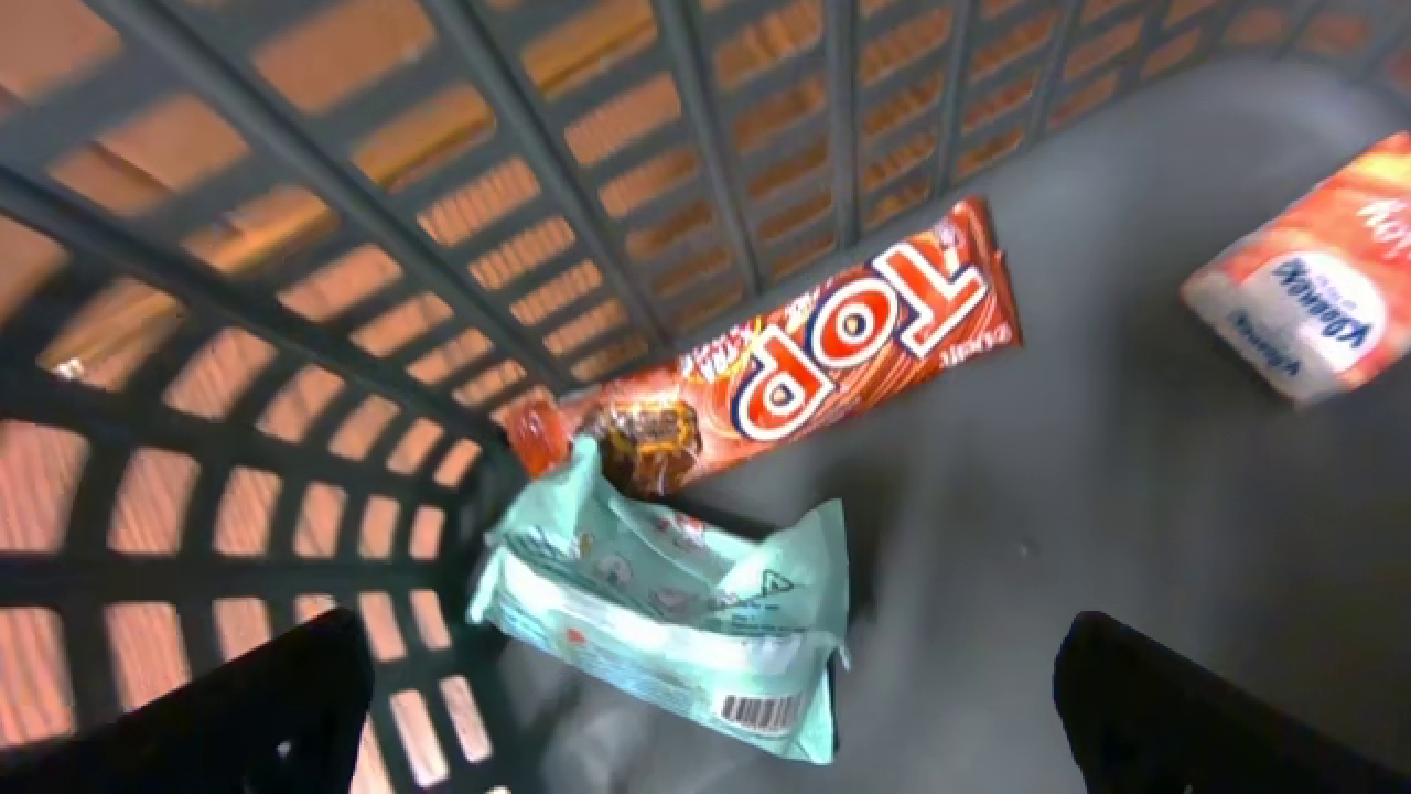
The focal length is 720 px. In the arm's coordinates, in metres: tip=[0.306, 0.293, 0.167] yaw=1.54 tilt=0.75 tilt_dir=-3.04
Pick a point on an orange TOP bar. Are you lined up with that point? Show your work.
Orange TOP bar: pixel (838, 351)
Going straight down, the gripper lands at: (755, 628)
Gap right in the image ≈ 0.026 m
Gap up in the image ≈ 0.085 m
Image right, in the arm's axes = (cos(yaw), sin(yaw)) = (cos(1.54), sin(1.54)) = (0.031, 1.000)
Image up, in the arm's axes = (-sin(yaw), cos(yaw)) = (-1.000, 0.031)
Move = gap right × image right + gap up × image up = 0.026 × (0.031, 1.000) + 0.085 × (-1.000, 0.031) = (-0.084, 0.029) m
Target = tip + move = (0.306, 0.293) + (-0.084, 0.029) = (0.222, 0.322) m
Distance to move = √((-0.084)² + 0.029²) = 0.089 m
Lined up (within 0.02 m)? 0.089 ≥ 0.02, so no
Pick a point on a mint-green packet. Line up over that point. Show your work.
Mint-green packet: pixel (660, 607)
Going straight down, the gripper lands at: (755, 628)
Gap right in the image ≈ -0.027 m
Gap up in the image ≈ 0.006 m
Image right, in the arm's axes = (cos(yaw), sin(yaw)) = (cos(1.54), sin(1.54)) = (0.031, 1.000)
Image up, in the arm's axes = (-sin(yaw), cos(yaw)) = (-1.000, 0.031)
Move = gap right × image right + gap up × image up = -0.027 × (0.031, 1.000) + 0.006 × (-1.000, 0.031) = (-0.007, -0.027) m
Target = tip + move = (0.306, 0.293) + (-0.007, -0.027) = (0.299, 0.266) m
Distance to move = √((-0.007)² + (-0.027)²) = 0.028 m
Already lined up (within 0.02 m)? 0.028 ≥ 0.02, so no
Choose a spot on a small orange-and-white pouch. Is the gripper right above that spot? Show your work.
Small orange-and-white pouch: pixel (1312, 298)
Going straight down, the gripper lands at: (755, 628)
Gap right in the image ≈ 0.171 m
Gap up in the image ≈ 0.097 m
Image right, in the arm's axes = (cos(yaw), sin(yaw)) = (cos(1.54), sin(1.54)) = (0.031, 1.000)
Image up, in the arm's axes = (-sin(yaw), cos(yaw)) = (-1.000, 0.031)
Move = gap right × image right + gap up × image up = 0.171 × (0.031, 1.000) + 0.097 × (-1.000, 0.031) = (-0.092, 0.174) m
Target = tip + move = (0.306, 0.293) + (-0.092, 0.174) = (0.214, 0.467) m
Distance to move = √((-0.092)² + 0.174²) = 0.197 m
Lined up (within 0.02 m)? 0.197 ≥ 0.02, so no
